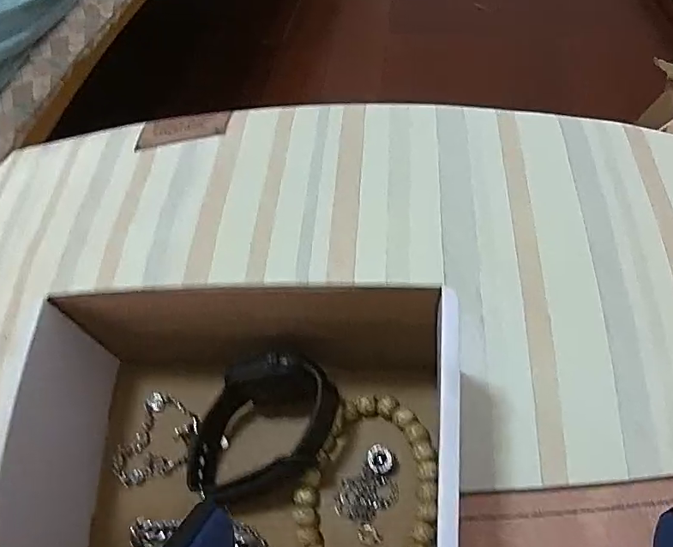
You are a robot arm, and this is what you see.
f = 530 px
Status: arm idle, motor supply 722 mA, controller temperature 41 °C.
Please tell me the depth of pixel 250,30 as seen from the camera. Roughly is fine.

1301 millimeters or so.

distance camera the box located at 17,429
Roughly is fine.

The box located at 17,429 sits about 187 millimeters away.

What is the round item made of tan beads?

A beaded bracelet

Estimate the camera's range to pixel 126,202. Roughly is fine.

339 millimeters, roughly.

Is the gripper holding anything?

No, the gripper doesn't appear to be holding anything.

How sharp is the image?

Slightly soft and grainy

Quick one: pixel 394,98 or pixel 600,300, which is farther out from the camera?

Pixel 394,98 is further.

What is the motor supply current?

722 mA

